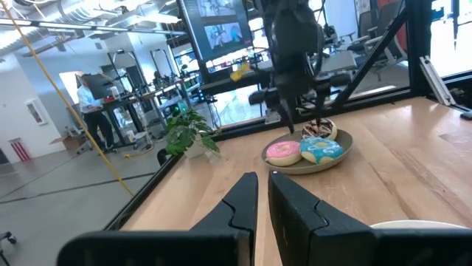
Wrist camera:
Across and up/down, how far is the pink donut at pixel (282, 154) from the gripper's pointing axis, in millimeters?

You'd move 83 millimeters right and 153 millimeters down.

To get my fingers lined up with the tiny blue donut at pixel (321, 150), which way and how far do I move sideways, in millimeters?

I'd say 151 millimeters right.

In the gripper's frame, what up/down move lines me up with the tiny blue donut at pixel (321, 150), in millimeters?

Move the gripper 129 millimeters down.

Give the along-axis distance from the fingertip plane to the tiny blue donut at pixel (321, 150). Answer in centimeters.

Roughly 32.9 centimeters ahead of the tips.

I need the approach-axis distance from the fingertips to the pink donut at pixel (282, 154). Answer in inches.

It's 14.3 inches.

